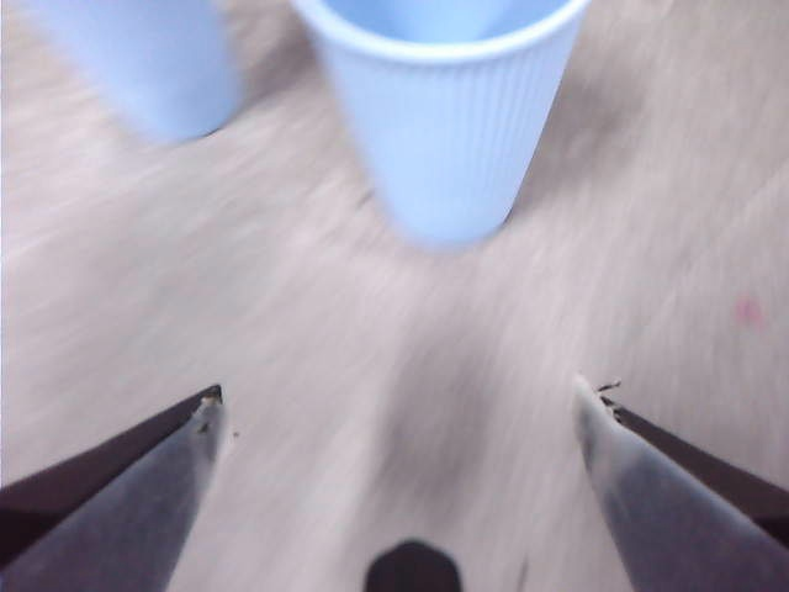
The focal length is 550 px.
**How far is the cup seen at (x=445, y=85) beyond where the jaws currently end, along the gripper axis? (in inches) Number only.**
1.4

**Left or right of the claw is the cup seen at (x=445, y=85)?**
right

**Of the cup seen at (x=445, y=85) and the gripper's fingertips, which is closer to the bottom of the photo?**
the gripper's fingertips

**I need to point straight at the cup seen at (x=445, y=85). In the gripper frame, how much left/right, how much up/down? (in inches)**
right 0.4, up 2.8

